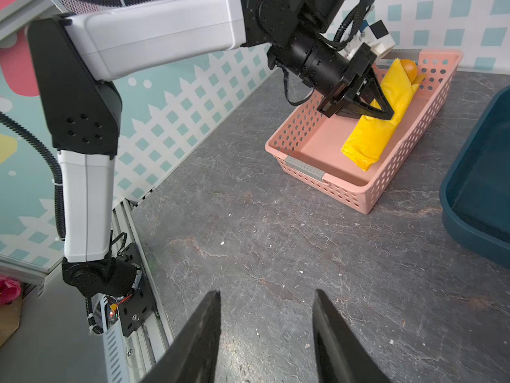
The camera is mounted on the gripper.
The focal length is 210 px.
Q: Fingertips: closer than 81 centimeters to the roll at (x=375, y=132)?
A: Yep.
Q: Estimate the sideways and vertical offset of the orange spoon bowl at (x=409, y=68) from the gripper's line of sight. Report lengths in cm. No need to be exact.
A: 24 centimeters to the right; 9 centimeters up.
Q: Forward distance along the tool axis, fingertips to the orange spoon bowl at (x=409, y=68), in cm? No need to be exact.
A: 33 centimeters.
